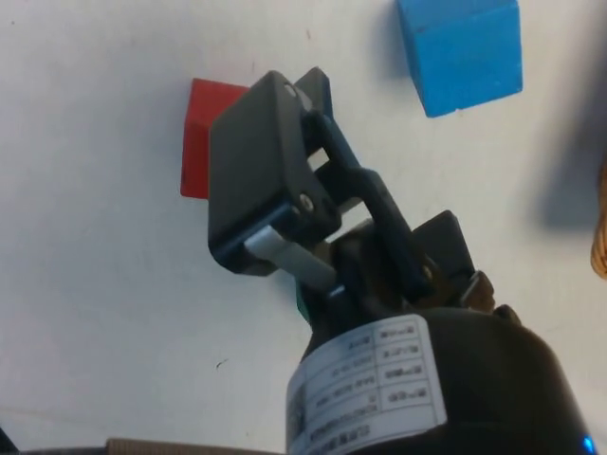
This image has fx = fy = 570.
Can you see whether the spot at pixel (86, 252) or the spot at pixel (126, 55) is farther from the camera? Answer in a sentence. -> The spot at pixel (86, 252) is deeper.
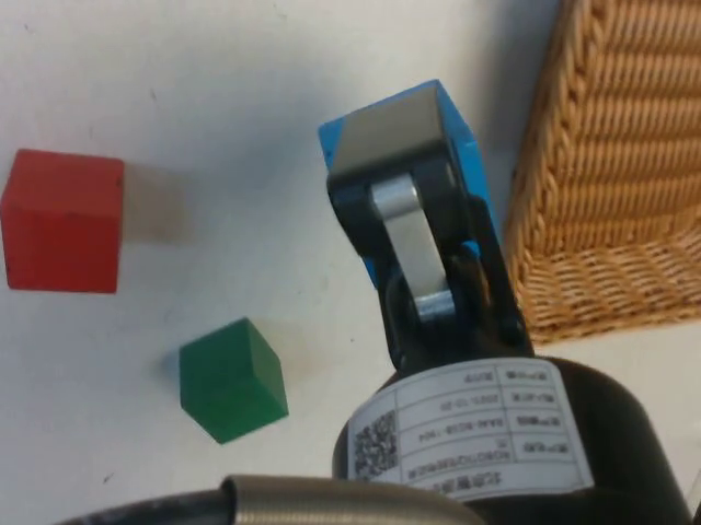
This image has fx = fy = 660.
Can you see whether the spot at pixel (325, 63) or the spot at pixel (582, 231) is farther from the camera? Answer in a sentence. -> The spot at pixel (582, 231) is deeper.
